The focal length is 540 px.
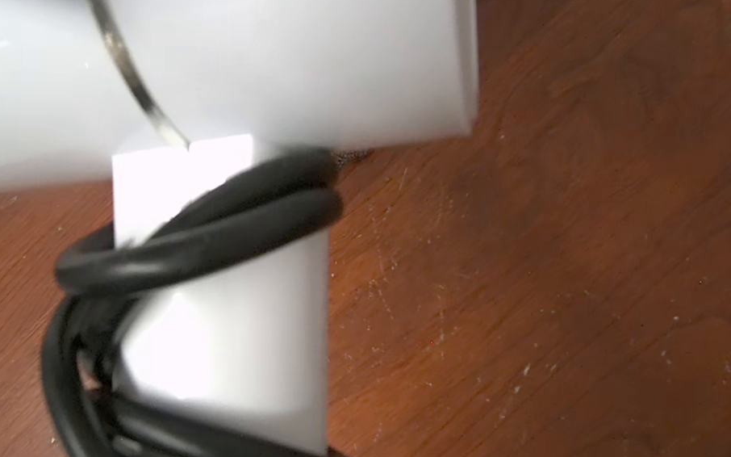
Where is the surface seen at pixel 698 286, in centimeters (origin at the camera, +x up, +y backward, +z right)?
(-2.1, -23.8, 11.8)

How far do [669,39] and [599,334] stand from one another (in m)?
0.121

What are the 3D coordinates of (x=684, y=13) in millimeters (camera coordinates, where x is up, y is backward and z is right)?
(82, -272, 126)

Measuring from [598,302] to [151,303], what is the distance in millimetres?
208

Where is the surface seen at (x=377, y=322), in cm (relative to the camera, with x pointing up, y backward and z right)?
(-3.8, -23.7, 0.3)

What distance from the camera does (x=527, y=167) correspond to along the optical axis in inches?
10.03

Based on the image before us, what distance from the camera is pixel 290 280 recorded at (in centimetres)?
6.8

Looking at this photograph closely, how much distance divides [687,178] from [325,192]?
22.2 cm

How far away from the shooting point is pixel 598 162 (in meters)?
0.254

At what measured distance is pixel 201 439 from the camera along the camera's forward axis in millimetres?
62

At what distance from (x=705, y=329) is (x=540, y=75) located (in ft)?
0.369

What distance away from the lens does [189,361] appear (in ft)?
0.207

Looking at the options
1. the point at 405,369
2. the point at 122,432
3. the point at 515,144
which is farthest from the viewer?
the point at 515,144

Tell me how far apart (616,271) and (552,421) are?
6.0 centimetres

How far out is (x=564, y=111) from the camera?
0.262 m

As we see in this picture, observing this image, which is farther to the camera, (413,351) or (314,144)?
(413,351)

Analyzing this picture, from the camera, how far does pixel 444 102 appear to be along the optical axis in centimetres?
6.7

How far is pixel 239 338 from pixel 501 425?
182 millimetres

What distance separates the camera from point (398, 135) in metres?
0.072

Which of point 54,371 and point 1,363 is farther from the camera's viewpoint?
point 1,363

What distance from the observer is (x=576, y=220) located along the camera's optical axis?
9.73 inches

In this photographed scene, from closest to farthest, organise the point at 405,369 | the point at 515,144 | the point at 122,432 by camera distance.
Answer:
the point at 122,432, the point at 405,369, the point at 515,144

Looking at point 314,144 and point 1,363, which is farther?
point 1,363
